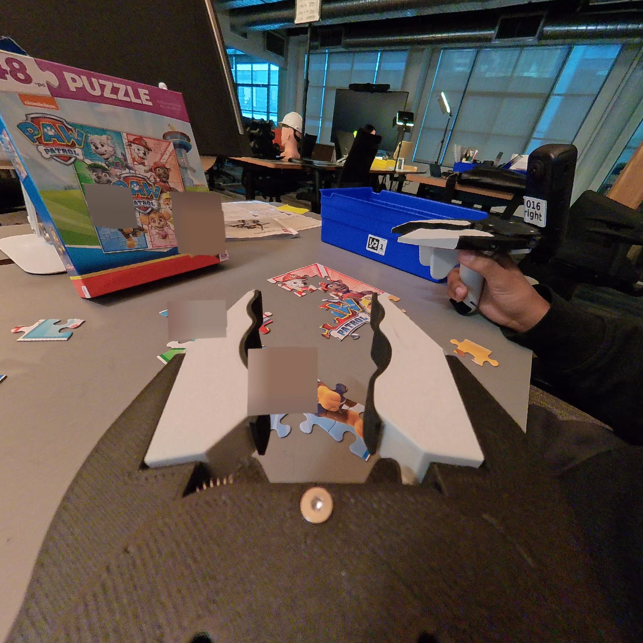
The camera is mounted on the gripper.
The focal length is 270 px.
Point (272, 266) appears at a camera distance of 447 millimeters.
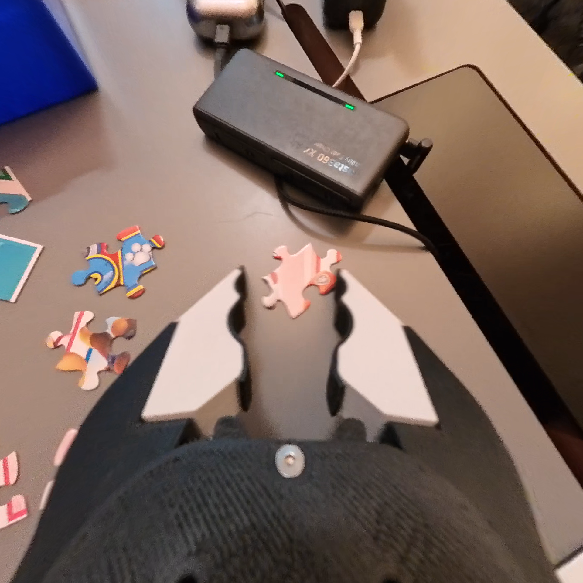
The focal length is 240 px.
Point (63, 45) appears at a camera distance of 156 millimeters.
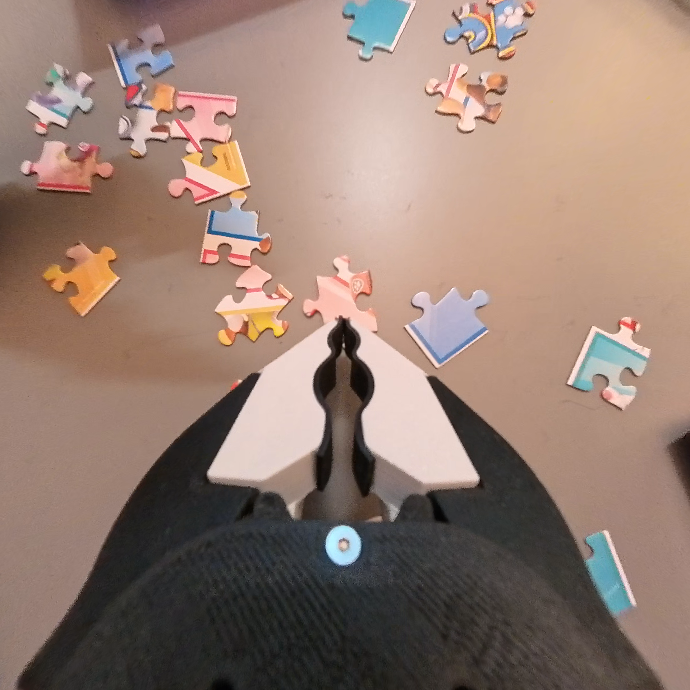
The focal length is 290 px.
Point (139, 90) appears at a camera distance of 198 millimeters.
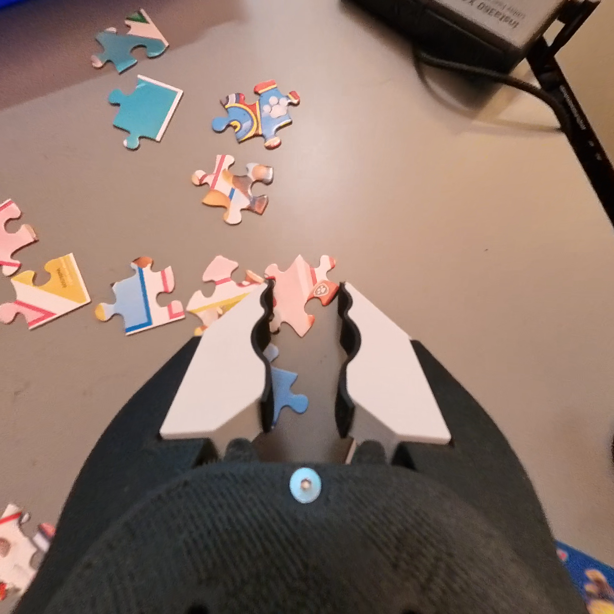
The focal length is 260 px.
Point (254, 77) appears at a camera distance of 174 millimeters.
